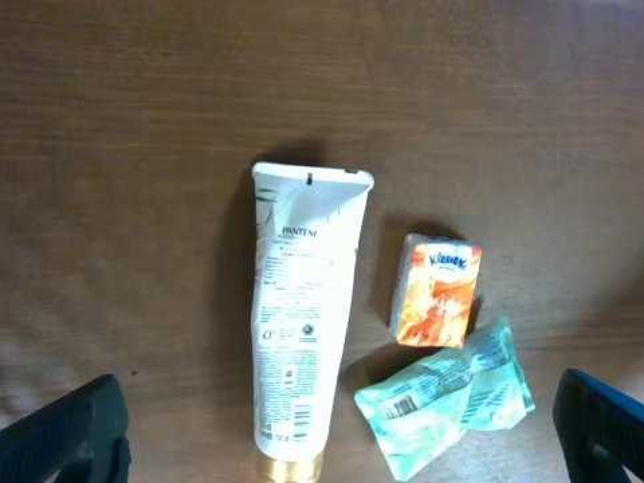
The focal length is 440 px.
<question>Looking from the camera, on which side of the white tube at x=310, y=199 would you find the soft light green packet at x=459, y=391, right or left? Answer in JSON.</question>
<answer>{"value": "right"}</answer>
<question>Would a person facing the camera need to reach to their left to get the small orange carton at x=439, y=267? Answer in JSON.</question>
<answer>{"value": "yes"}</answer>
<question>Going straight to the white tube at x=310, y=199 from the soft light green packet at x=459, y=391, does the wrist move toward the image's left or right side? Answer in JSON.</question>
<answer>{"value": "left"}</answer>
